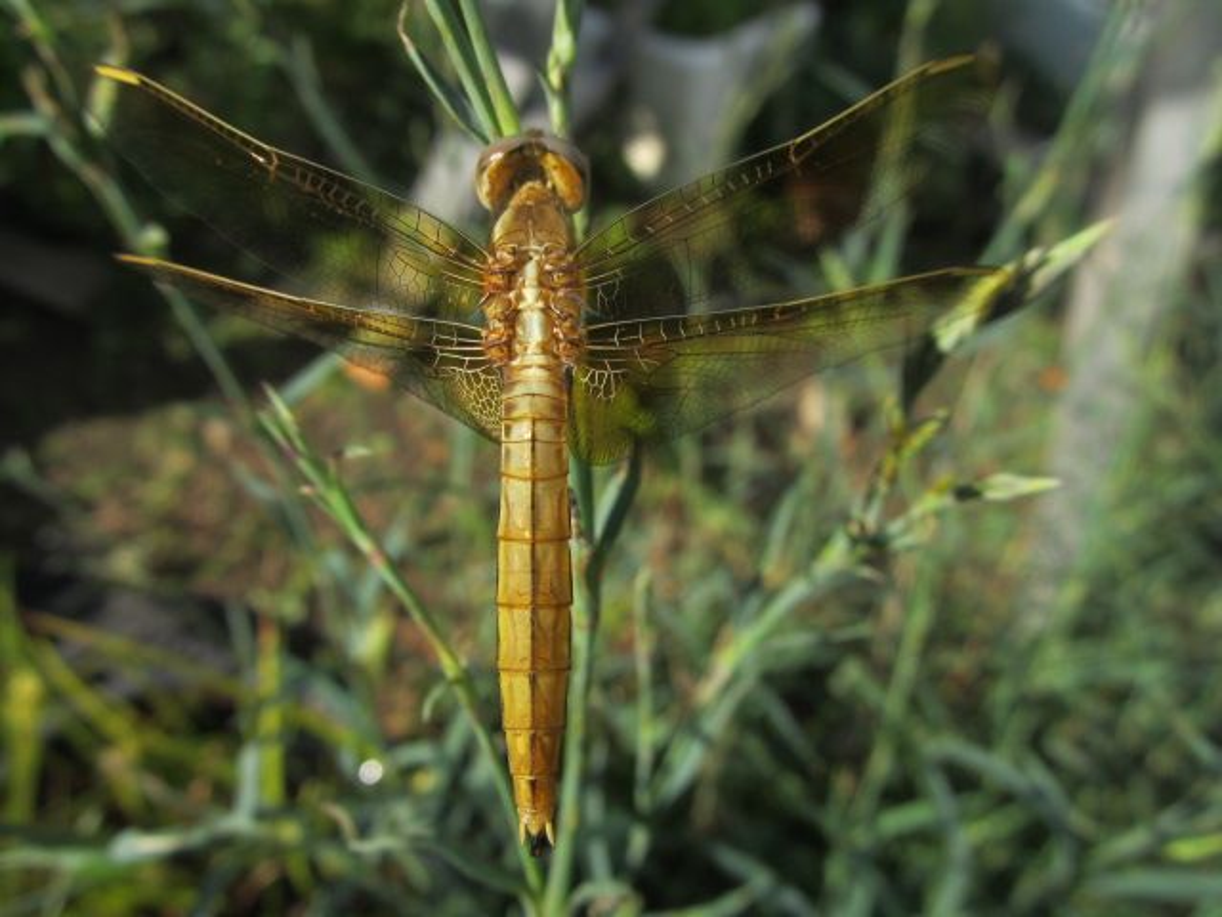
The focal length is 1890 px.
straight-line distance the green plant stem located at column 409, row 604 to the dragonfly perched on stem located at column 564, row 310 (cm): 2
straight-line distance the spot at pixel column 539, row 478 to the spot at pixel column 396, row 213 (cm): 2
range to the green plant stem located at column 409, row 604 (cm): 10
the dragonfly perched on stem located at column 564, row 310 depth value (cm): 11
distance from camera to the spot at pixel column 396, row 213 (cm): 11
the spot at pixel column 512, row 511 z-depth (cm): 11
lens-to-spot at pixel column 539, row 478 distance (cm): 11
